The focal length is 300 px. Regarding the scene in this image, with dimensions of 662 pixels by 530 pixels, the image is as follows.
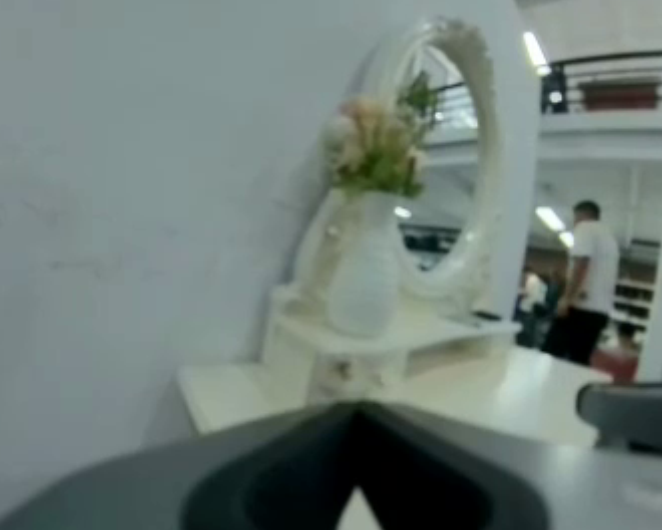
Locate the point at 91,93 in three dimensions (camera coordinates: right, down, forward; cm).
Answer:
(-28.2, -19.6, 27.4)

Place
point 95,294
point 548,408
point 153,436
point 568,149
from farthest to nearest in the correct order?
point 568,149
point 548,408
point 153,436
point 95,294

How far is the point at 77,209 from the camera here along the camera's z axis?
293 mm

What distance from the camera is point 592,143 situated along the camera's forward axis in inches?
89.02

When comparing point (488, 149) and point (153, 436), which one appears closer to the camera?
point (153, 436)

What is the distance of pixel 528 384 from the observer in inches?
21.68

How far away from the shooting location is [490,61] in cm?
63.7

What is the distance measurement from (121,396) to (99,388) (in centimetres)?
3.2

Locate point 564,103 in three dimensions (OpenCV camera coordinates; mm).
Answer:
(2611, -1815, 2591)

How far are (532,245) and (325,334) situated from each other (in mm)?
5266

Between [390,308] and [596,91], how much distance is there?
384.7 centimetres

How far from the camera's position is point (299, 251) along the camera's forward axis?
1.541ft

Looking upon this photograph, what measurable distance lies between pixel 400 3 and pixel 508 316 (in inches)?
47.53

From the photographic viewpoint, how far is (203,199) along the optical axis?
388 mm

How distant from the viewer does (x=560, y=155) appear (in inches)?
99.97

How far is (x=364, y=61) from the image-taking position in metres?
0.501

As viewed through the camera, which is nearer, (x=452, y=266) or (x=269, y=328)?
(x=269, y=328)

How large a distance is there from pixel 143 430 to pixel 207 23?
579 mm

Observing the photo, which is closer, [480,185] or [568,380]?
[568,380]

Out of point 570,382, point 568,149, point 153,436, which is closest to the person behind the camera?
point 153,436

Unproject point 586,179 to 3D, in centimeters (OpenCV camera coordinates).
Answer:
(307.8, -101.8, 287.3)

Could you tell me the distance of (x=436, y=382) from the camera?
1.688 ft

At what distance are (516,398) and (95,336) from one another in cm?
67.0
